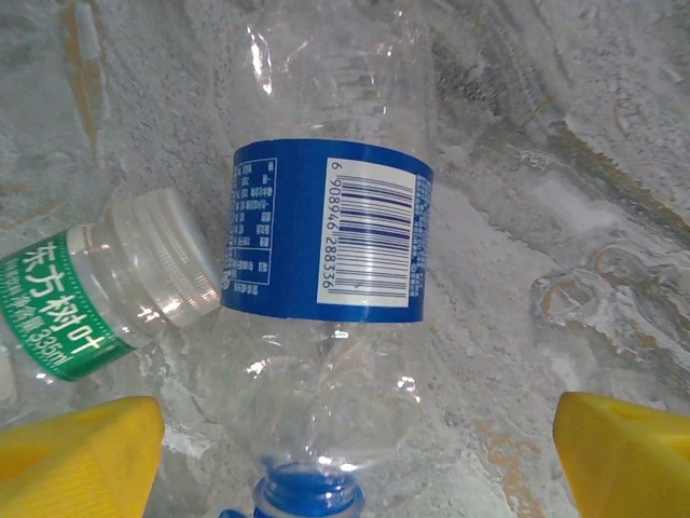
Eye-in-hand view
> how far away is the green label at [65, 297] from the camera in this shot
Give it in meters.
roughly 0.105 m
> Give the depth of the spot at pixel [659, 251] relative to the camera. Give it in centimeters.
roughly 16.7 cm
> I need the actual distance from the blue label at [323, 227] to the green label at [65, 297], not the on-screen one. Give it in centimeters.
roughly 6.8 cm
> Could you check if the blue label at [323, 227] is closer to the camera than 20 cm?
yes
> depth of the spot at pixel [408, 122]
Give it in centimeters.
roughly 15.7 cm
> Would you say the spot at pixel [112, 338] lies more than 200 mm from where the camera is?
no
